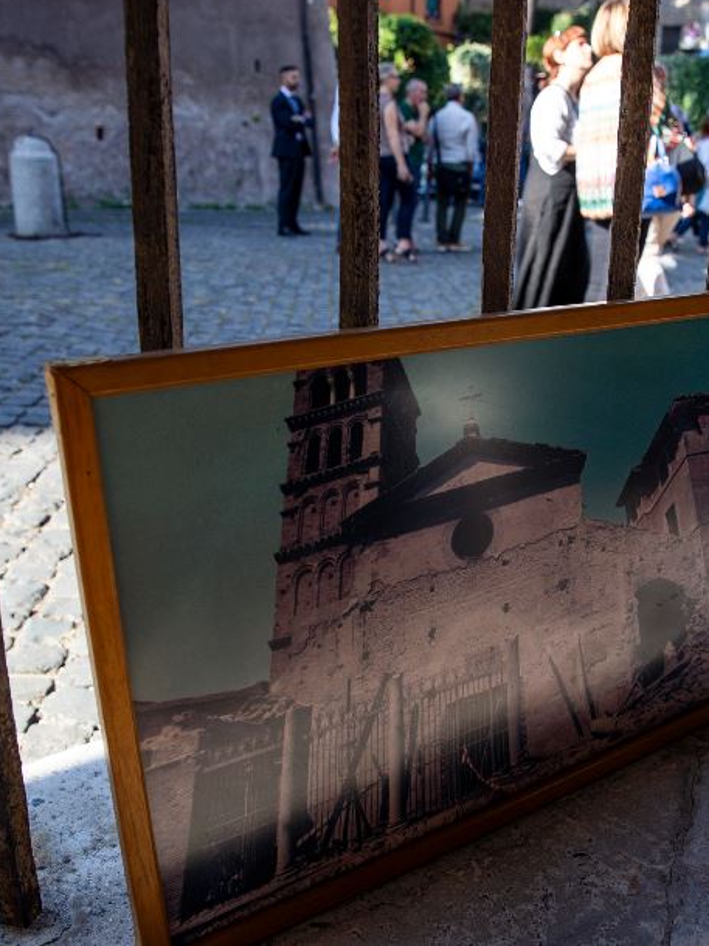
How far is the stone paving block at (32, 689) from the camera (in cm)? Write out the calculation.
Edges: (10, 686), (53, 686)
Real size ≈ 11.6 cm
Apparent size = 53 − 10 = 43 px
Focal length ≈ 980 px
Distance from the camera = focal length × real size / apparent size = 980 × 11.6 / 43 = 264.4 cm
